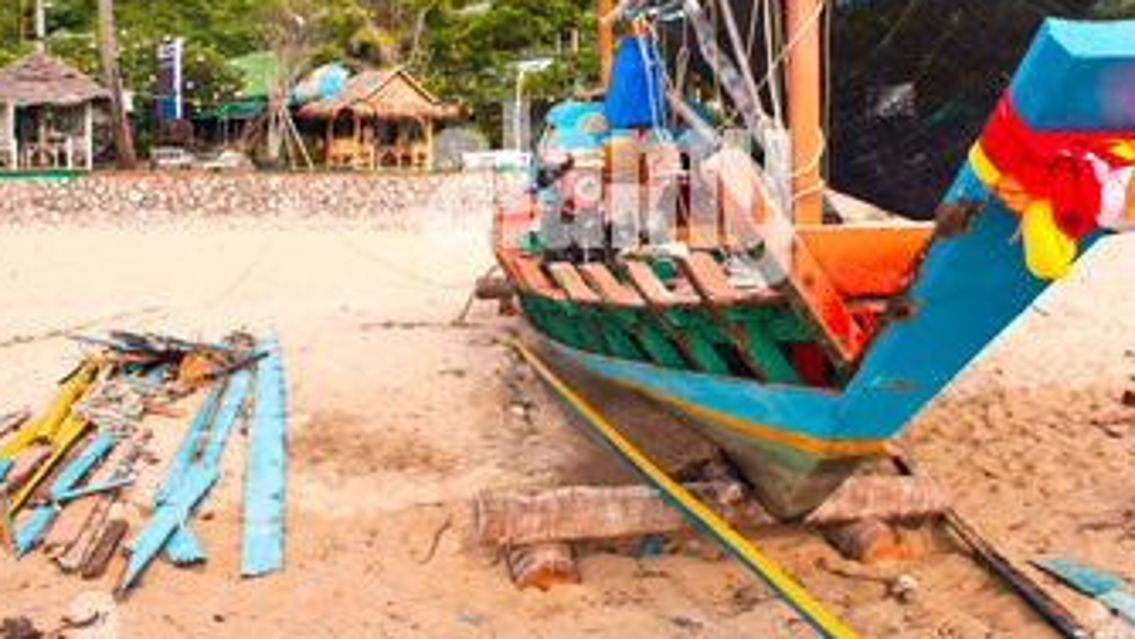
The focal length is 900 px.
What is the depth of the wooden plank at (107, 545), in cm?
411.5
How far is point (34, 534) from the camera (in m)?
4.328
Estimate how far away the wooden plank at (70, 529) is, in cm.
432.4
